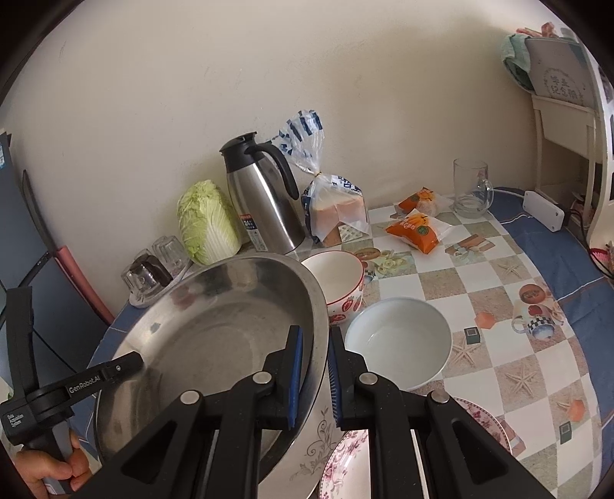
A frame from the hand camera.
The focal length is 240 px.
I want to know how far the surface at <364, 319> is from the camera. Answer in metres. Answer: 0.266 m.
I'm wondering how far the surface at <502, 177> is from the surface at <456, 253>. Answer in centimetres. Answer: 35.8 cm.
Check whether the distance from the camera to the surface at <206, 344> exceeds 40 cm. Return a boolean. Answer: False
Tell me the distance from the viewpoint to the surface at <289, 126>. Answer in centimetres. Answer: 39.2 cm.
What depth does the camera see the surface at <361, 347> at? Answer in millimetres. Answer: 254 mm.
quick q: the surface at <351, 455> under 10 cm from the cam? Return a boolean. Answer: False
